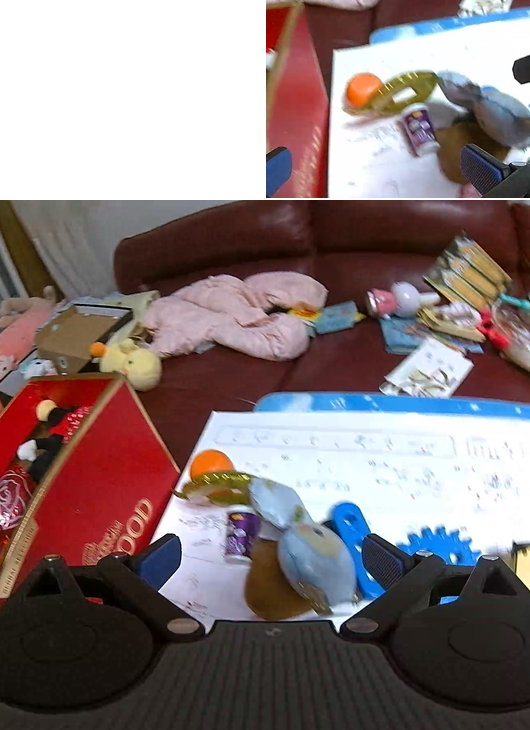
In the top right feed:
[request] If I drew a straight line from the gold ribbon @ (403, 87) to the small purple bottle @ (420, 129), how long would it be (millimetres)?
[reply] I get 70 millimetres.
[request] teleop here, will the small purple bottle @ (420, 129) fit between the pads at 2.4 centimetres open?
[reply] No
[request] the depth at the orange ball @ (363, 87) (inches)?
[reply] Roughly 17.5 inches from the viewpoint.
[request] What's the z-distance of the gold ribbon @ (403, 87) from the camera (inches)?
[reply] About 14.1 inches from the camera.
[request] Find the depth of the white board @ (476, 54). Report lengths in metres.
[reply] It's 0.525 metres away.
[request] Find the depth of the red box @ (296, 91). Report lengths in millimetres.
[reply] Depth: 304 millimetres.
